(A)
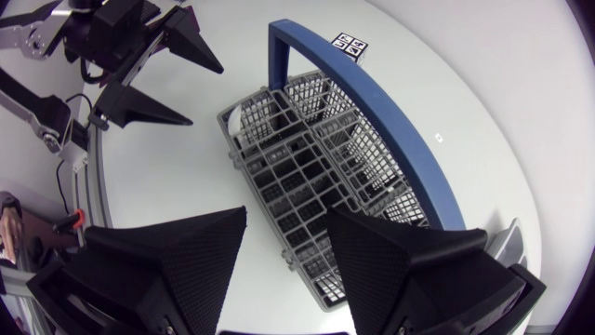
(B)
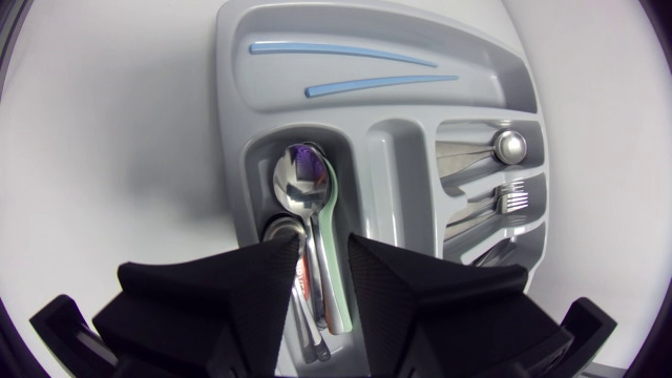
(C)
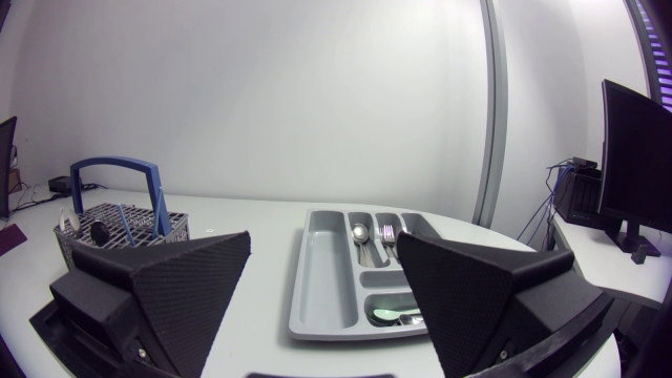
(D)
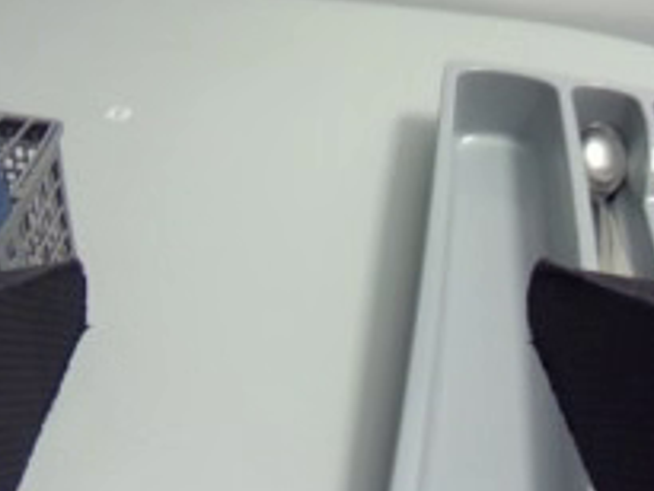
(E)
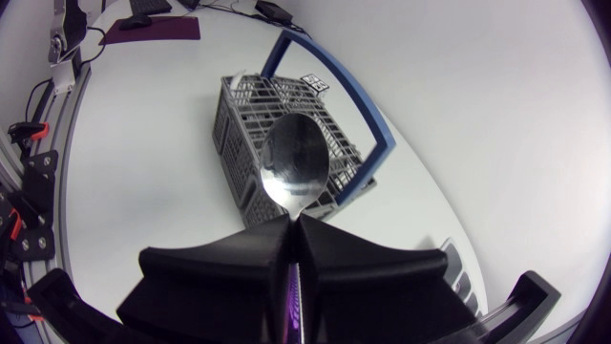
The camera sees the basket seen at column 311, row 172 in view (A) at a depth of 189 mm.
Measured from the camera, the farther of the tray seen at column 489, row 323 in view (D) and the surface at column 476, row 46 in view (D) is the surface at column 476, row 46 in view (D).
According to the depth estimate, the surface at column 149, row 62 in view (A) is 428 mm from the camera.
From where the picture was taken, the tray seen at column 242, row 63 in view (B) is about 141 mm away.
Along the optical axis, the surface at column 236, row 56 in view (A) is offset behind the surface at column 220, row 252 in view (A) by 333 mm.
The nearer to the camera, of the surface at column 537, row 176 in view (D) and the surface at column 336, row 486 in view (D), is the surface at column 336, row 486 in view (D).
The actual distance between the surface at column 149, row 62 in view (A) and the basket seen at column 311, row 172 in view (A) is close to 526 mm.
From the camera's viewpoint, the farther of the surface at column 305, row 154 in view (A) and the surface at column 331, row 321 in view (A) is the surface at column 331, row 321 in view (A).
